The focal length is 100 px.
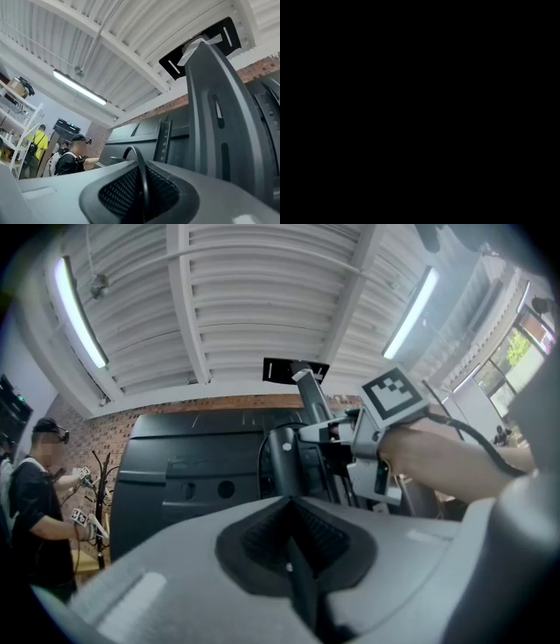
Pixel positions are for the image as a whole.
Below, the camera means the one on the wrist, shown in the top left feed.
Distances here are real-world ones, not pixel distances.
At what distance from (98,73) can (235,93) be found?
1960 millimetres

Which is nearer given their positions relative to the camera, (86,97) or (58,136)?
(86,97)

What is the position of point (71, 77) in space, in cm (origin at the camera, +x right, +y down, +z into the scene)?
(-152.1, -77.7, 188.3)

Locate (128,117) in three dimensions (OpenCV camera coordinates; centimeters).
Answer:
(-24.1, 12.7, 212.5)

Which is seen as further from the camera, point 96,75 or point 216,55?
point 96,75

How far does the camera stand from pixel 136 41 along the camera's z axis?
112.2cm

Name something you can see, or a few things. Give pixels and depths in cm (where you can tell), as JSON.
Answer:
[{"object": "thin black cable", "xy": [143, 176]}, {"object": "tall upright column", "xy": [217, 119], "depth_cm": 8.2}]

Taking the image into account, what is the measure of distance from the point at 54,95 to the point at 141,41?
2.285 m

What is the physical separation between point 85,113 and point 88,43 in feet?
5.614

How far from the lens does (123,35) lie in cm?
108.9

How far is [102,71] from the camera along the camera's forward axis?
1.641 metres

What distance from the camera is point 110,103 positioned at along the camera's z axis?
7.971ft

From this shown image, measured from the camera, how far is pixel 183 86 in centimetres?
125.7

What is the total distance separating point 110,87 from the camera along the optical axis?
1.943 meters

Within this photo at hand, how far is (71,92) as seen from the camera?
2238mm

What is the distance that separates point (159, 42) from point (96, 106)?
218.2cm

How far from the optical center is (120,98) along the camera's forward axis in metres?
2.197

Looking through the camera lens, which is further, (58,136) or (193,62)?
(58,136)
